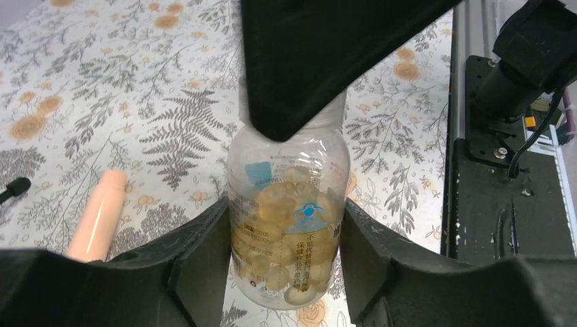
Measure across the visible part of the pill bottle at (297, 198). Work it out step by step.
Physical size ≈ 4.5 cm
Edge pixels: (228, 191), (343, 204)
Size in pixels = sqrt((343 - 228)^2 + (204 - 191)^2) = 116 px
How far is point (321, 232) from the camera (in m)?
0.111
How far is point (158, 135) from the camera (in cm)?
37.2
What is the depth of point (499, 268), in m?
0.039
